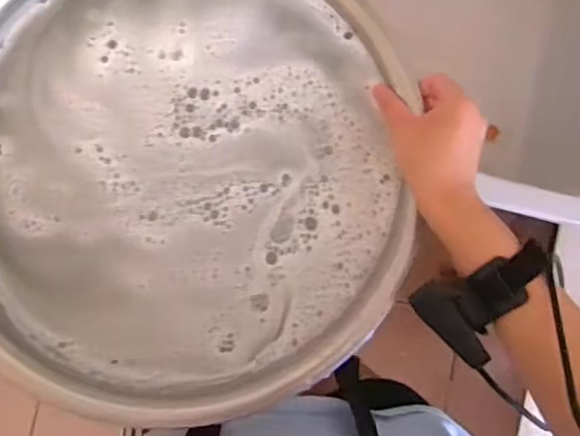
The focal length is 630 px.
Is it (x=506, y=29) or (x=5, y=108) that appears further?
(x=506, y=29)

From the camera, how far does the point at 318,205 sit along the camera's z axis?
52.4cm

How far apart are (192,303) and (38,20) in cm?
25.8

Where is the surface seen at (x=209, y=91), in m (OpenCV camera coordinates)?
(-0.064, -0.104, 0.515)

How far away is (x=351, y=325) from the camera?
50.1cm

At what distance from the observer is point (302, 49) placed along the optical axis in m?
0.52

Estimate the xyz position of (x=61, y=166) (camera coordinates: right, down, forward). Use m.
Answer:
(-0.180, -0.043, 0.516)

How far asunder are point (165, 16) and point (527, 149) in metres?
0.52

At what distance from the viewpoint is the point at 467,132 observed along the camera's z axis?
1.531 feet

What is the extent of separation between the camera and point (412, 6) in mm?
880

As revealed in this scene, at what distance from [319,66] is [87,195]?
21.5 cm

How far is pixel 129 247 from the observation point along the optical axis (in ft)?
1.72

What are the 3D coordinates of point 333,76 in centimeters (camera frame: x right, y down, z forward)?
(3.7, -11.9, 52.2)

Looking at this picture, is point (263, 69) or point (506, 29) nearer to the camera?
point (263, 69)

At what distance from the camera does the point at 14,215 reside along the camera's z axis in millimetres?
514

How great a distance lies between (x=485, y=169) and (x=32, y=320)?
1.961ft

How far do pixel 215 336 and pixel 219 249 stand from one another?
7.0 centimetres

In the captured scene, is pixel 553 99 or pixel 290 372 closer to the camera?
pixel 290 372

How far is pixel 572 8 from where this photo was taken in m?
0.74

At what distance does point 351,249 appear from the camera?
52.5 cm

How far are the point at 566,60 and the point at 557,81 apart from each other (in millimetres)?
28
